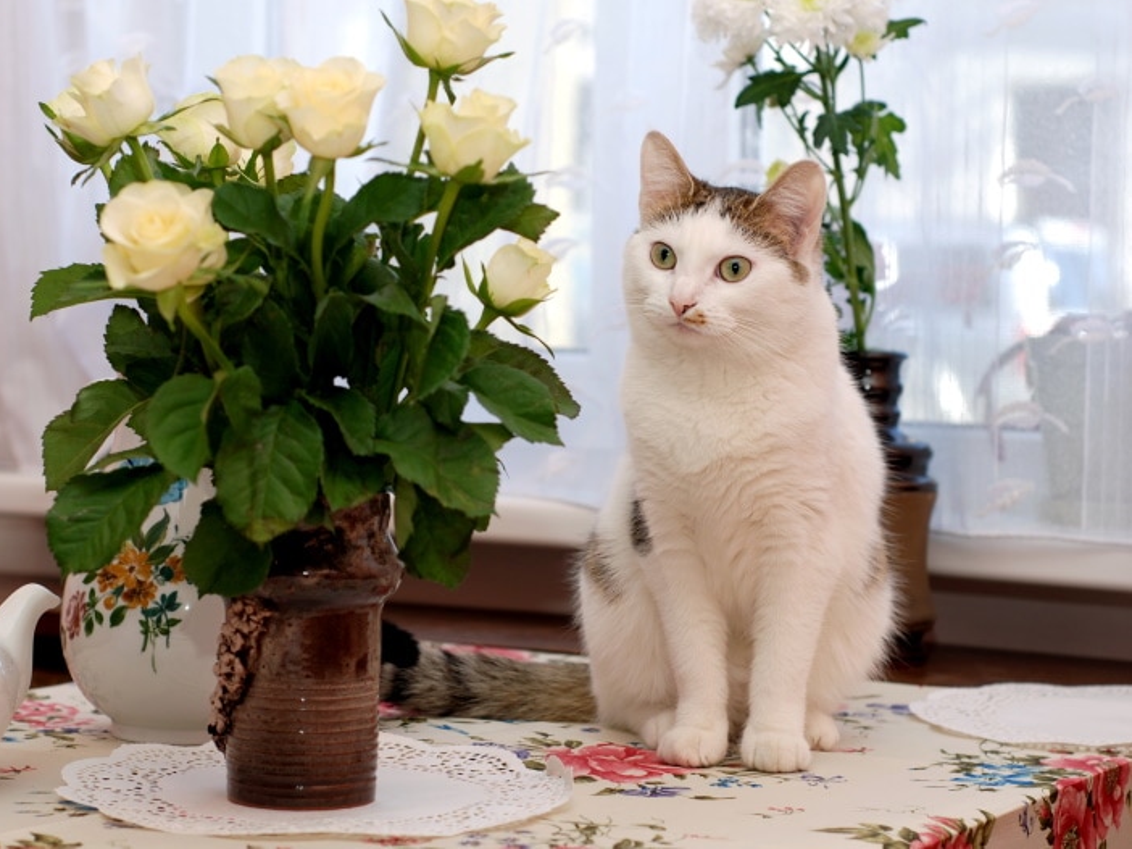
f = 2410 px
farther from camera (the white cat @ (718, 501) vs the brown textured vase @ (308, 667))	the white cat
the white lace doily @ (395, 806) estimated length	0.3 meters
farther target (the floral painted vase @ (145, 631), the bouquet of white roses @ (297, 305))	the floral painted vase
